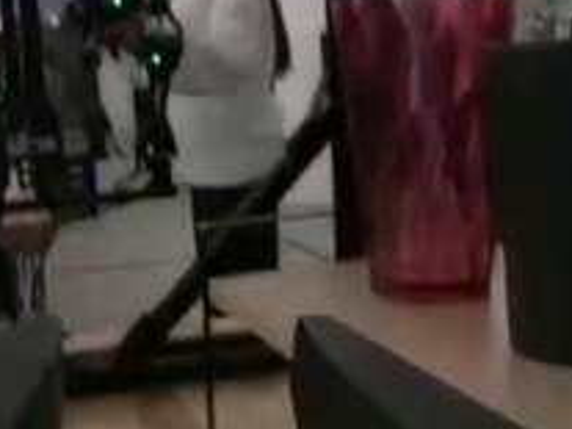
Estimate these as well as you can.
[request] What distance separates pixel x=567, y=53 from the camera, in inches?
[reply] 14.5 inches
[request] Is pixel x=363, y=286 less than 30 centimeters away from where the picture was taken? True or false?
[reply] false
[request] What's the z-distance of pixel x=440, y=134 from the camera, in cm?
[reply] 47.3 centimeters
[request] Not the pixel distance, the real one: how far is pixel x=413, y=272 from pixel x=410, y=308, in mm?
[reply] 20 millimeters
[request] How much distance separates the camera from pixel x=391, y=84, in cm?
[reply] 47.6 centimeters
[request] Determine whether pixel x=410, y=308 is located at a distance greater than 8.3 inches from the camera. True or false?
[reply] true
